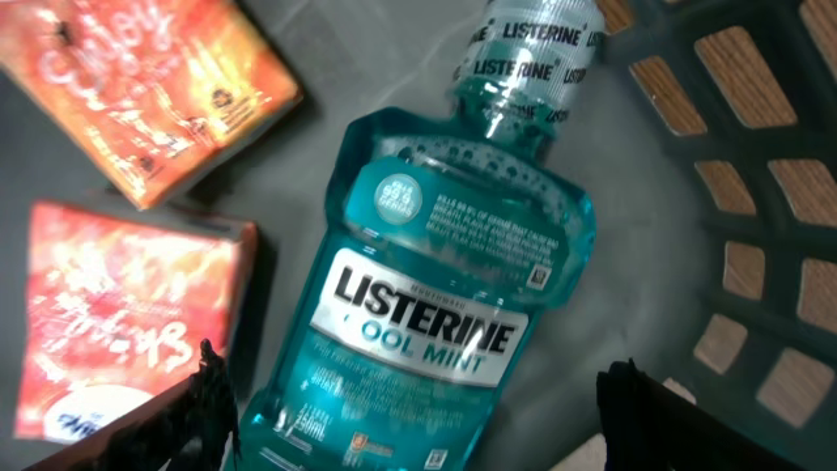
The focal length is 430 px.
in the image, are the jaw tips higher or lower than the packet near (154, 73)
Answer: In the image, the jaw tips appear lower than the packet near (154, 73).
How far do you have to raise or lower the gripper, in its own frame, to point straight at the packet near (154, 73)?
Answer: It's 6.3 cm up in the gripper's frame.
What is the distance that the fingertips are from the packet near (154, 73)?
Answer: Distance is 9.6 cm.
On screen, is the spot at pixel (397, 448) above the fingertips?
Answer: No.
